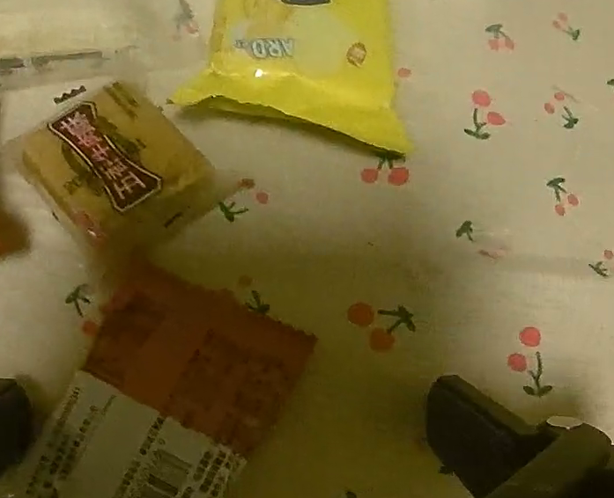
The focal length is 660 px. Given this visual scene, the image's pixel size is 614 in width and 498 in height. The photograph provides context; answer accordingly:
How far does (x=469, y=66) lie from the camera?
0.209 meters

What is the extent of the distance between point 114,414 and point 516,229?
0.121 meters

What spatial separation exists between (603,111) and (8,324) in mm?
199

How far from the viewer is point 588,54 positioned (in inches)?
8.60

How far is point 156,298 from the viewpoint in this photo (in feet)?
0.524

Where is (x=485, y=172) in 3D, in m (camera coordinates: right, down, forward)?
(0.054, -0.022, 0.192)

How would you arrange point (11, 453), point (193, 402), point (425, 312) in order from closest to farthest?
point (11, 453) → point (193, 402) → point (425, 312)

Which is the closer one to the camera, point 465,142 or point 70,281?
point 70,281

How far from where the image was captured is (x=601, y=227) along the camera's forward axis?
188 millimetres

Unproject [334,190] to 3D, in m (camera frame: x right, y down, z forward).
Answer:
(0.008, -0.016, 0.184)

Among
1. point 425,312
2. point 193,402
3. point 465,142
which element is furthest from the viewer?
point 465,142

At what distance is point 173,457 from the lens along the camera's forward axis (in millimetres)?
143

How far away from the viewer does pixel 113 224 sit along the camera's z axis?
0.149 metres

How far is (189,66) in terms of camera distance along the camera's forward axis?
19.7cm

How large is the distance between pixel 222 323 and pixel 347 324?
1.28 inches

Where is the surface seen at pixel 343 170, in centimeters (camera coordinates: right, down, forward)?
(1.1, -2.2, 18.7)

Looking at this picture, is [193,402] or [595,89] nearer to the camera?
[193,402]

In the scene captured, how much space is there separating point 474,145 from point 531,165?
0.064 ft

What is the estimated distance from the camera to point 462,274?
17.7 centimetres

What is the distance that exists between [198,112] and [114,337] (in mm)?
73

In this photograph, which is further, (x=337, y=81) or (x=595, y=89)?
(x=595, y=89)

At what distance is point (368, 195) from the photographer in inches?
7.25
